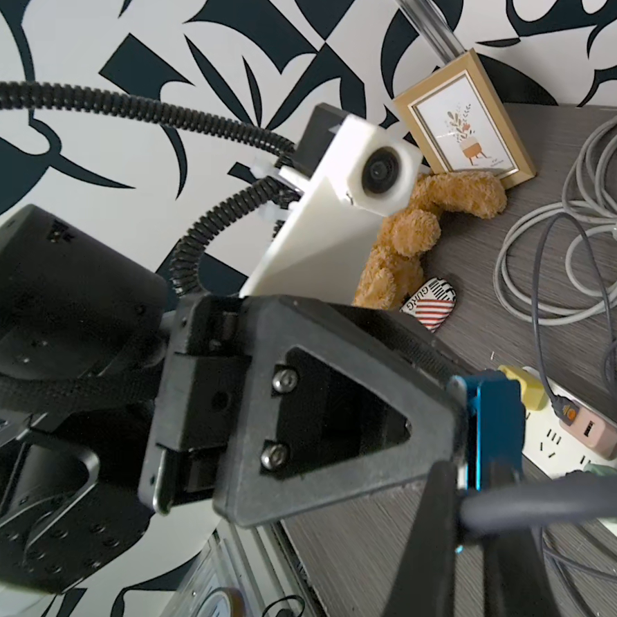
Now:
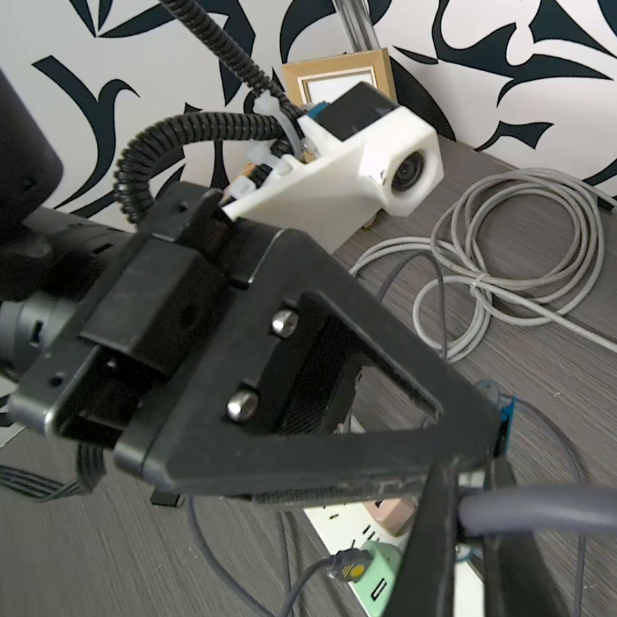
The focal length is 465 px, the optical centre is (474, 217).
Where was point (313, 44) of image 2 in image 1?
[409, 71]
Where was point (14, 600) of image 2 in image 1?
[340, 561]
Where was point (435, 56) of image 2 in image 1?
[516, 35]
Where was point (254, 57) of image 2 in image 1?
[369, 102]
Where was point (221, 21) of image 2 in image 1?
[337, 84]
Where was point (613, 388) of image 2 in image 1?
out of view
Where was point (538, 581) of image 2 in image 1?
on the gripper
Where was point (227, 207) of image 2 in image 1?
moved
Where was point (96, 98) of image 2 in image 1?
hidden
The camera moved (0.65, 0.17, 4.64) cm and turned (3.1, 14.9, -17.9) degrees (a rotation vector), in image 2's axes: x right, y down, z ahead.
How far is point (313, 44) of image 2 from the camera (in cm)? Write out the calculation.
Match in image 1: (409, 71)
Lens distortion: small, but non-square pixels can throw off triangulation
Depth by eye ≈ 70.1 cm
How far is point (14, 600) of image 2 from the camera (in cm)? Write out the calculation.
Match in image 1: (340, 561)
Lens distortion: small, but non-square pixels can throw off triangulation
Depth by eye ≈ 41.3 cm
